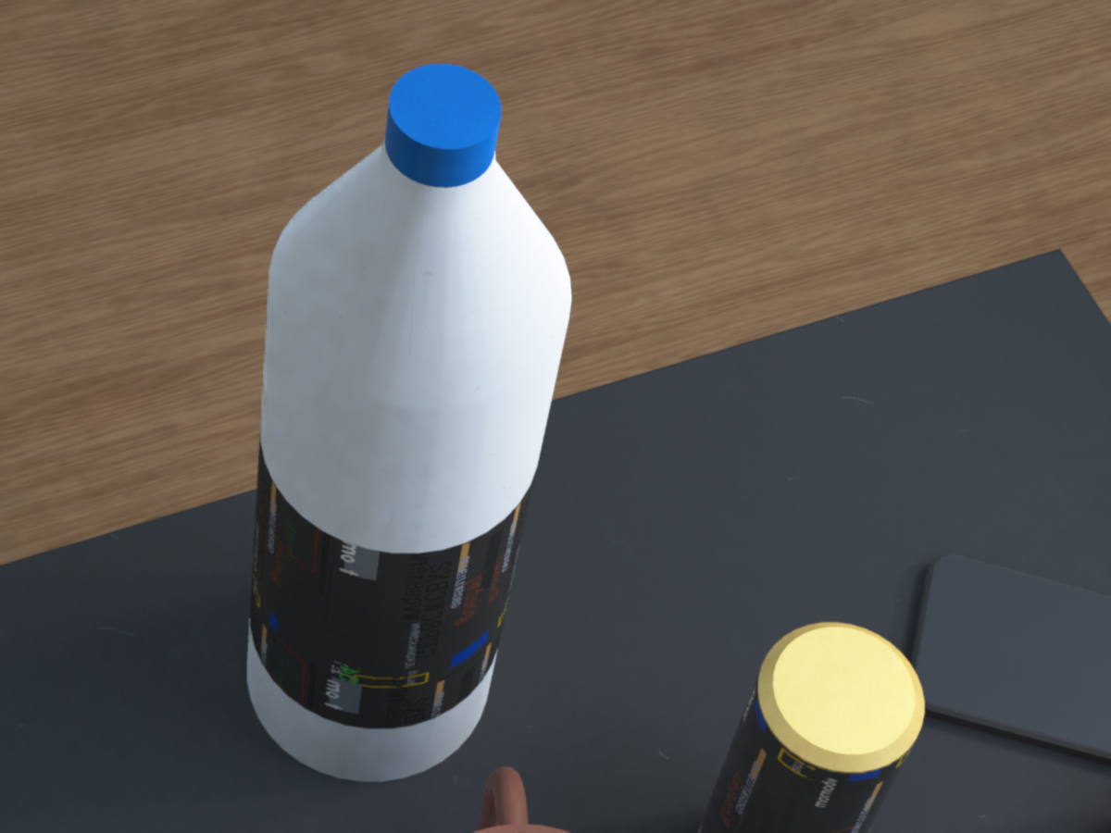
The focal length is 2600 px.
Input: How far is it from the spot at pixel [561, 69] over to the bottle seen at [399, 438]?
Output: ~163.2cm
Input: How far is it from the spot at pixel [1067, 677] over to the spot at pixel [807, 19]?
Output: ~151.9cm
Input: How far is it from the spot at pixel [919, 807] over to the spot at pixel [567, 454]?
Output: ~19.2cm
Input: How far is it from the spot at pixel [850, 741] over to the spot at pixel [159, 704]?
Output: ~26.4cm
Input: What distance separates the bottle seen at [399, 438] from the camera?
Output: ~74.2cm
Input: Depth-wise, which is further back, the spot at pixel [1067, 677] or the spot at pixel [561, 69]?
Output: the spot at pixel [561, 69]
